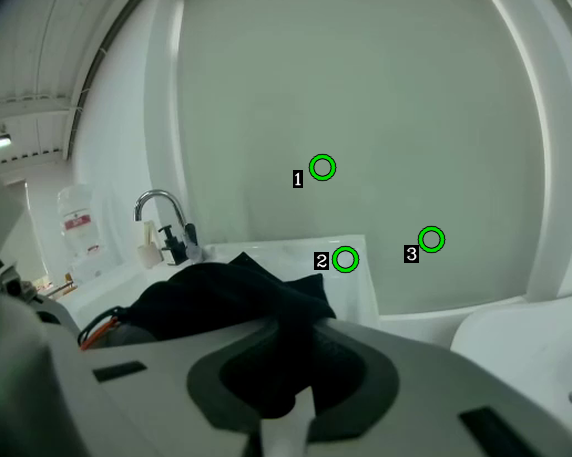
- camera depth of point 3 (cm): 43.5
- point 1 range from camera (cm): 50.5
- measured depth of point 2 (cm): 39.2
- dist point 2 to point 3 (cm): 32.7
